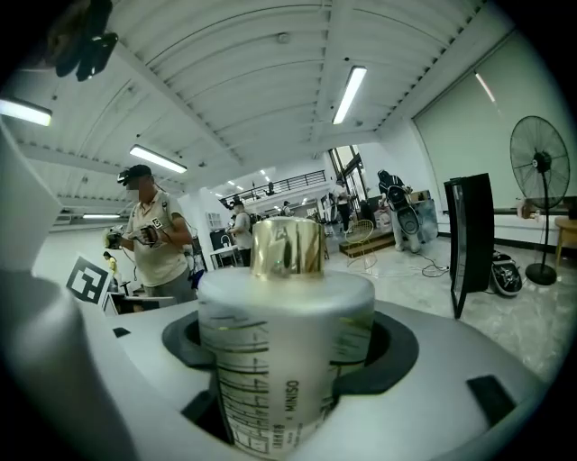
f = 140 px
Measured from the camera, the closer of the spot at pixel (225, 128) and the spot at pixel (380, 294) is the spot at pixel (380, 294).
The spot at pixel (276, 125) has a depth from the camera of 2.2 m.
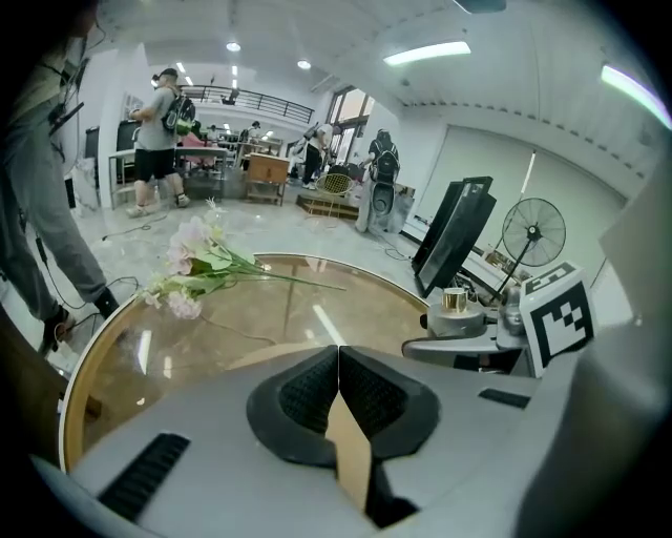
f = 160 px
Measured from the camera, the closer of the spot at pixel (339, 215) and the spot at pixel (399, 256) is the spot at pixel (399, 256).
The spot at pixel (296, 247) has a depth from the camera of 1.4 m.
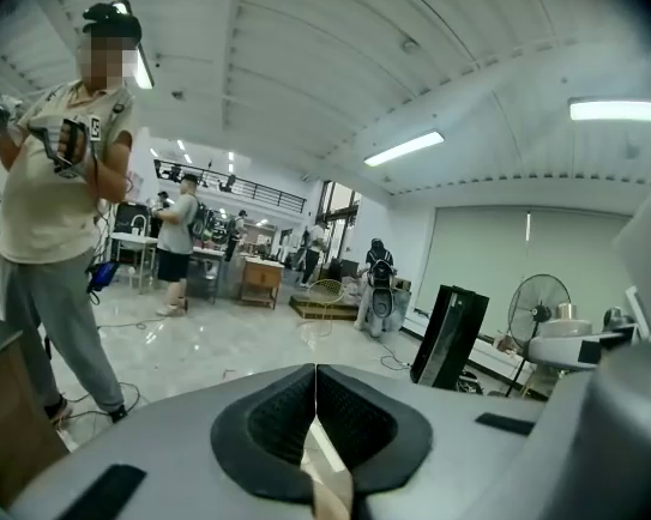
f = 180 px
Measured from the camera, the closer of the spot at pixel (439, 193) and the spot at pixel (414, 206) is the spot at pixel (439, 193).
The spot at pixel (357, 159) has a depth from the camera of 3.0 m.
